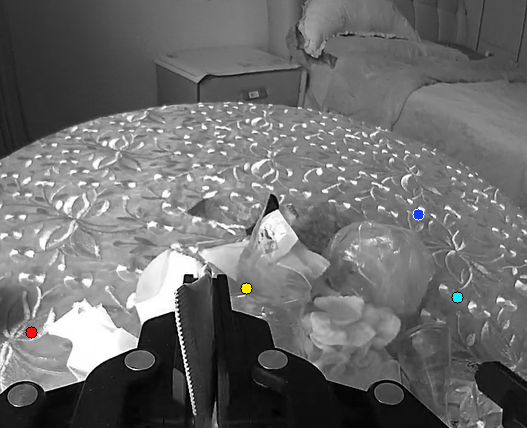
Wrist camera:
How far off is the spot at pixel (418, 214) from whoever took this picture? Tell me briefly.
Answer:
About 41.4 cm.
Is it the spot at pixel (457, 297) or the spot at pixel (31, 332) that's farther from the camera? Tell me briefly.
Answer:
That would be the spot at pixel (457, 297).
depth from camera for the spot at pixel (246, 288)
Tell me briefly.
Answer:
That's 24.3 cm.
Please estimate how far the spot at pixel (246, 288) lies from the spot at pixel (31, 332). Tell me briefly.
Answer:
16.2 cm or so.
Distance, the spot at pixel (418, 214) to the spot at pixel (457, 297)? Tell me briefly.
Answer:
Just about 12.8 cm.
